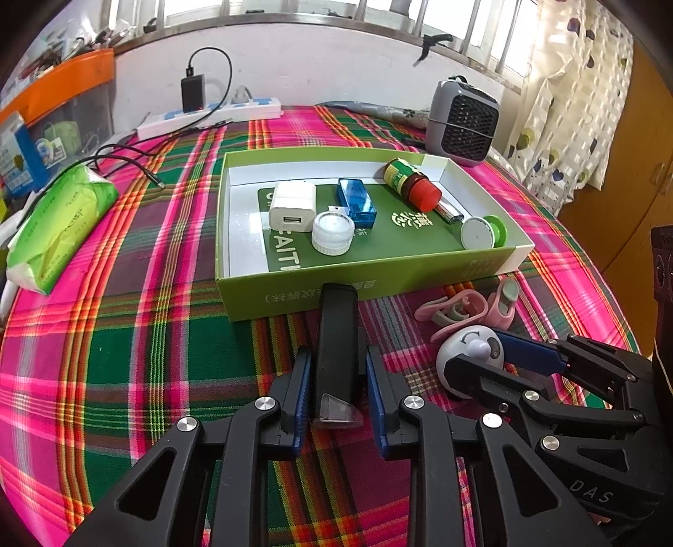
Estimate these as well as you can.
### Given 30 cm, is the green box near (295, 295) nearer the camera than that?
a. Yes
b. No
a.

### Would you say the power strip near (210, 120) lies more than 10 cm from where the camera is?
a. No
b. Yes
b.

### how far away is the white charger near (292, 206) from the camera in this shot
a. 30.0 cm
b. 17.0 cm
b.

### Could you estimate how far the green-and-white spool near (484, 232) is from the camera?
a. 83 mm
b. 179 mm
b.

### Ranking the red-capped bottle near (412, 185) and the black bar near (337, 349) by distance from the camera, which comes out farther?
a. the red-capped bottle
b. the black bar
a.

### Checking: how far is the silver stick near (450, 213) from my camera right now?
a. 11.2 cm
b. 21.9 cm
b.

